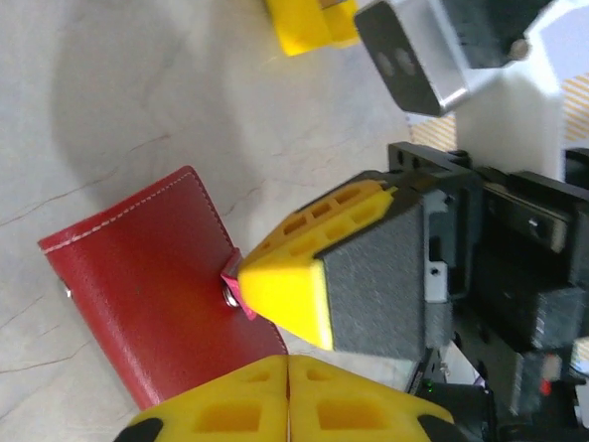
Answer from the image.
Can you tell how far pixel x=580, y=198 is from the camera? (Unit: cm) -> Close to 10.2cm.
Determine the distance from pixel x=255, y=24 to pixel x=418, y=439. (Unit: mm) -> approx 280mm
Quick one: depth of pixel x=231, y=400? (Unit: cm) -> About 6.9cm.
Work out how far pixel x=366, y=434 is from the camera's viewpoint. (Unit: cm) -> 5.8cm.
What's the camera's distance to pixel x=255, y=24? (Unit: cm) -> About 27.4cm from the camera.
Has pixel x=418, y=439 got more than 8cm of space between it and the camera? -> no
